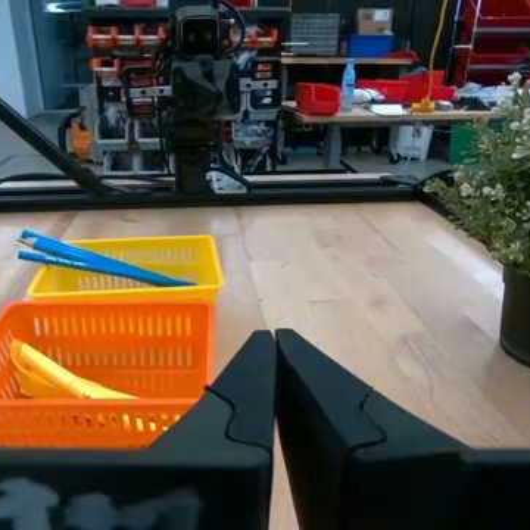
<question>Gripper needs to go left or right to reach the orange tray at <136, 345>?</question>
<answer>left</answer>
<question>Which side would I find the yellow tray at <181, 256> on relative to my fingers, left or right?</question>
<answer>left</answer>
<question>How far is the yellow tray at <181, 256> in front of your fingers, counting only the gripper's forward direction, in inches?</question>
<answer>13.3 in</answer>
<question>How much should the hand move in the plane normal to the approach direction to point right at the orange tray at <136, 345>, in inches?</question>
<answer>left by 3.0 in, then down by 4.9 in</answer>
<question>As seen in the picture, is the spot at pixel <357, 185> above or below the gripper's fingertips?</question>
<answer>above</answer>
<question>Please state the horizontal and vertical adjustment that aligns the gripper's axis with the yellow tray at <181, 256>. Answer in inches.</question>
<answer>left by 2.1 in, then down by 3.8 in</answer>
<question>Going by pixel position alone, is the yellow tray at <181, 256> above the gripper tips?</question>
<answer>yes</answer>
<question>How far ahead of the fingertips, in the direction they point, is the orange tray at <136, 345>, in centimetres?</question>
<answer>21.6 cm</answer>
